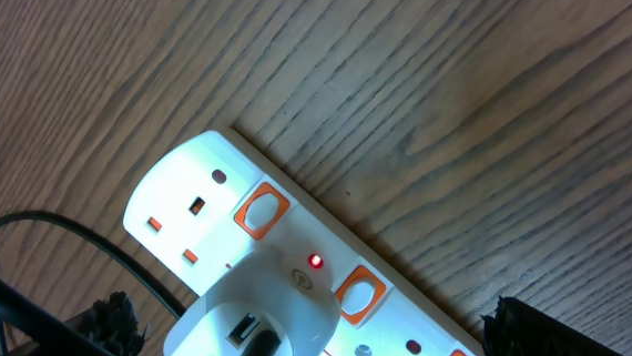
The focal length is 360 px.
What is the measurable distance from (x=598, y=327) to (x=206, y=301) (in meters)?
0.17

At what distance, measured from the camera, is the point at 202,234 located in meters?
0.16

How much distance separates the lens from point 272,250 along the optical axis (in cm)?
15.2

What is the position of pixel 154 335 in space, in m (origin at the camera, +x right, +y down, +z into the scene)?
(-0.096, 0.094, 0.214)

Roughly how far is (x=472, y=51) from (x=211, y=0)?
117 mm

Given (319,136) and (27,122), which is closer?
(319,136)

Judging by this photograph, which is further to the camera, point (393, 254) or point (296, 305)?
point (393, 254)

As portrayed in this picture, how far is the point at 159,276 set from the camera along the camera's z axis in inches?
8.00

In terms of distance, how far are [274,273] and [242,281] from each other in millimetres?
12

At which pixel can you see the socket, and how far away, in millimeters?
(191, 222), 161 millimeters

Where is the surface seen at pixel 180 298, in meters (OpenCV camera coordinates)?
(-0.077, 0.068, 0.202)

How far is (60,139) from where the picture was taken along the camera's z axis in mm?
201

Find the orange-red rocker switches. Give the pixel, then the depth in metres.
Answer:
[260,212], 0.155 metres

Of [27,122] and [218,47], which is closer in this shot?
[218,47]

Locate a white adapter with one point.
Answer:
(252, 317)

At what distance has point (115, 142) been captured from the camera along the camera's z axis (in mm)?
193

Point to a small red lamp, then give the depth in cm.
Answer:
[315, 260], 15.2 cm

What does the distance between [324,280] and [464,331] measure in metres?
0.07

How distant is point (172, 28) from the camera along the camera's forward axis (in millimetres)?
172

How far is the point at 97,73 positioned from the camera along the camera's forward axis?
0.614 feet

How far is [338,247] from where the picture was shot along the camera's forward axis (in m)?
0.15
